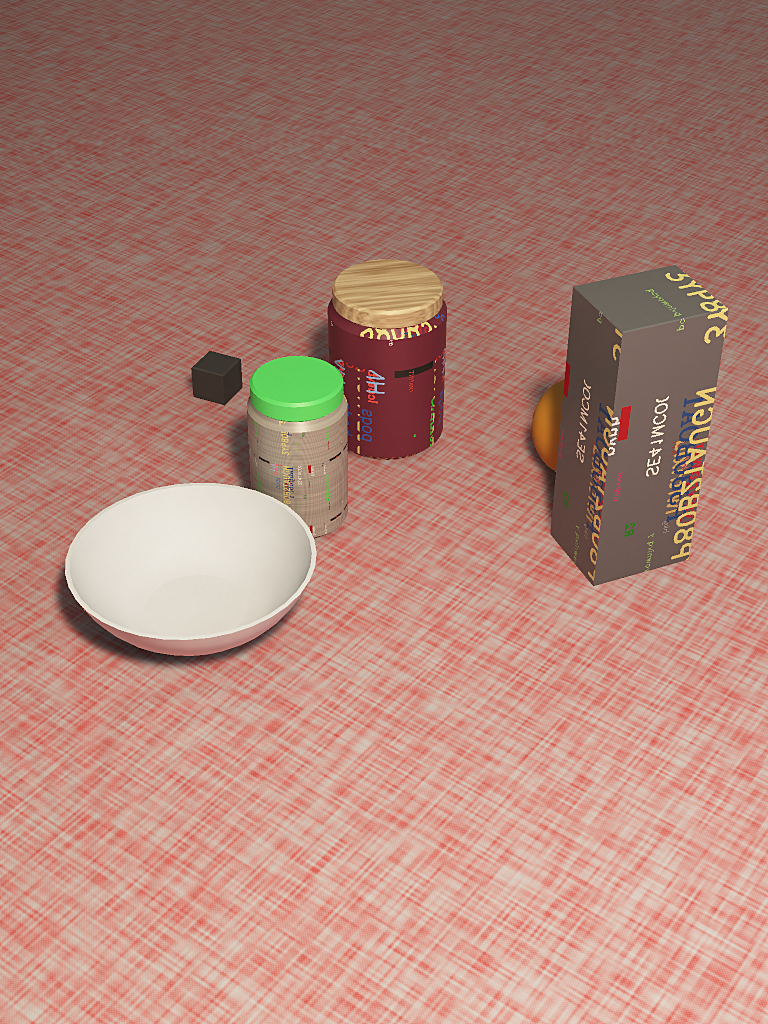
Operator: Estimate the distance from the camera to the box at pixel x=635, y=421. Use centimeters.
Robot: 97.8
Operator: Say how far the box at pixel x=635, y=421 is from the jar at pixel x=389, y=355. Use centimeters.
Robot: 20.6
Operator: Could you check if the bowl at pixel x=191, y=567 is closer to the camera than 80cm?
Robot: no
Operator: The block at pixel x=217, y=377 vs the surface at x=115, y=559: is the first one farther from the camera?
Robot: yes
Operator: What distance is the jar at pixel x=389, y=355 from the camera at? Use centimeters.
Robot: 110.5
Operator: Which one is closer up, the surface at x=473, y=971 or the surface at x=283, y=620?
Robot: surface at x=473, y=971
Operator: Find the distance between the surface at x=304, y=489 and the camera. Use centimeters.
Robot: 105.6
